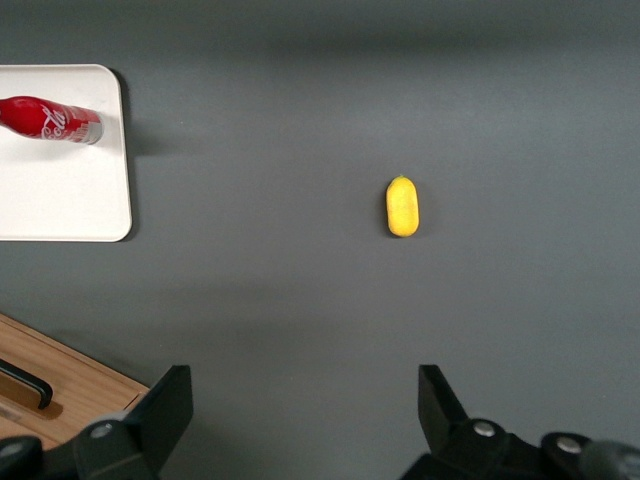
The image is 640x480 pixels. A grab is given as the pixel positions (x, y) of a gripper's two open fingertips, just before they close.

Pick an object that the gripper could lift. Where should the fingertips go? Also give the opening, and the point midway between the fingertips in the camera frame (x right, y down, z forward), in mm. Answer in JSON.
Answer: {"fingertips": [[379, 208], [421, 205]], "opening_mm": 62, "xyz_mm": [112, -50, 570]}

